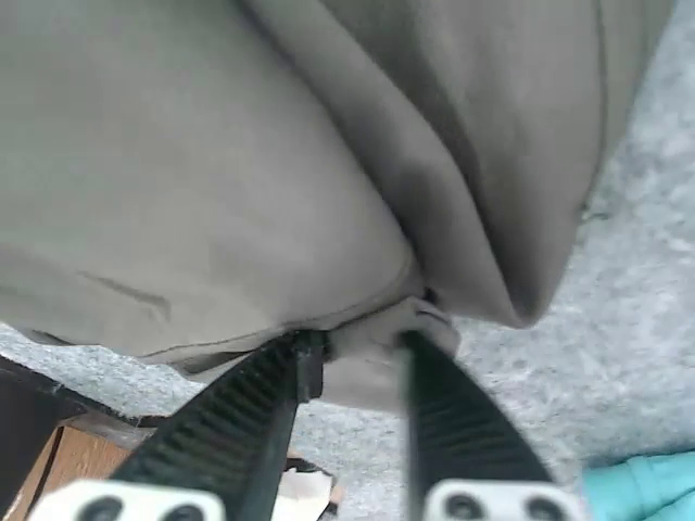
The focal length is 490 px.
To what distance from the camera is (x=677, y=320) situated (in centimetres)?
14.9

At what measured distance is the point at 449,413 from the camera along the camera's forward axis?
97 millimetres

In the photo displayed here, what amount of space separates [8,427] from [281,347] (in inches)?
7.00

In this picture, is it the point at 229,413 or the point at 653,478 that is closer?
the point at 229,413

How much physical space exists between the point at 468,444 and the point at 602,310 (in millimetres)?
83

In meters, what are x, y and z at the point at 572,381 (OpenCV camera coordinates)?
(0.077, 0.044, 0.177)

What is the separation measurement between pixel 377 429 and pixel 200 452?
14.8 centimetres

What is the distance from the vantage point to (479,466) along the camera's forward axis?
0.08 metres

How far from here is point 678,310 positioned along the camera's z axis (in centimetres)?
14.6

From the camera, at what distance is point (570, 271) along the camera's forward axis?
0.14 m

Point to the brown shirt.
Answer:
[218,164]

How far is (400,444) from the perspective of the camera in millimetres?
231

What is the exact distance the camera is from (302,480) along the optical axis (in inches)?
10.37

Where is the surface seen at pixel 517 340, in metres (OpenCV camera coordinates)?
(0.053, 0.027, 0.165)

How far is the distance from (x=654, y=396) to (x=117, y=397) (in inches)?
9.11

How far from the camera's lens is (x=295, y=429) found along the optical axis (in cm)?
23.4

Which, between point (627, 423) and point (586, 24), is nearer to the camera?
point (586, 24)
